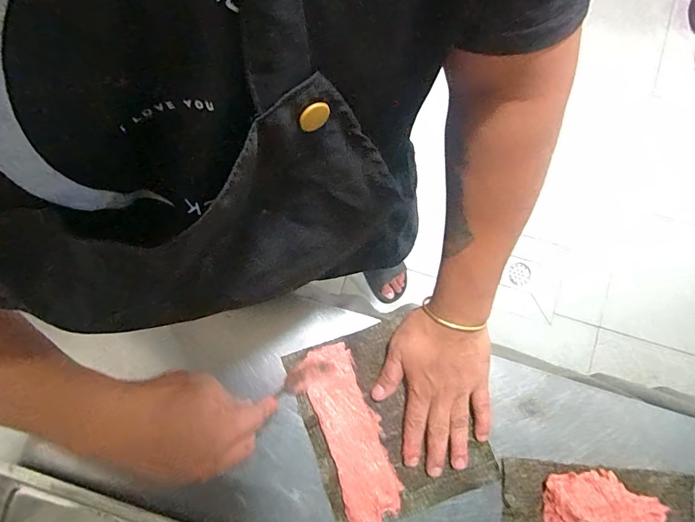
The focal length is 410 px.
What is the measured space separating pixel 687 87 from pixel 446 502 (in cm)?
160.4

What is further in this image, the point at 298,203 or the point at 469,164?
the point at 469,164

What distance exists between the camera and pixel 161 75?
0.530 ft

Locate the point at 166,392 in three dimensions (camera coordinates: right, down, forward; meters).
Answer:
(-0.150, 0.109, 0.343)

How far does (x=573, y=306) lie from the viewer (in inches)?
50.04

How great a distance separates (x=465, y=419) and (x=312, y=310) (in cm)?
20.5

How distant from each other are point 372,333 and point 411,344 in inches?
2.08

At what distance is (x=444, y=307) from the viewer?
0.41 m

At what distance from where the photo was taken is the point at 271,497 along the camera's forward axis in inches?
17.77

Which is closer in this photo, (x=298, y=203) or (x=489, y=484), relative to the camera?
(x=298, y=203)

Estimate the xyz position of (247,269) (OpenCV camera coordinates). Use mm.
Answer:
(-66, 6, 273)

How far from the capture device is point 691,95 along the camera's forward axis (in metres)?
1.35

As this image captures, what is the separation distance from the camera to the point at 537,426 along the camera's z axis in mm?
458

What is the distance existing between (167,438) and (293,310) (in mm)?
192

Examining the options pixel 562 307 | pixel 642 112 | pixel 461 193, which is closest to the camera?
pixel 461 193

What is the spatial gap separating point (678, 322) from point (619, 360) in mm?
236

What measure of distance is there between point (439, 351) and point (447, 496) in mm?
166

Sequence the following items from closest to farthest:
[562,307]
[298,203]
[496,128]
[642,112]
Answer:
1. [298,203]
2. [496,128]
3. [562,307]
4. [642,112]

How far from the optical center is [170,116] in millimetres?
180

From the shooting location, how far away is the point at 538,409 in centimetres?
46.0

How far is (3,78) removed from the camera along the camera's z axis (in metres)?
0.14

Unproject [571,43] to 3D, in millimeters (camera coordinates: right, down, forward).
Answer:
(140, -136, 257)

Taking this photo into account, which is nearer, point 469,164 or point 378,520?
point 469,164
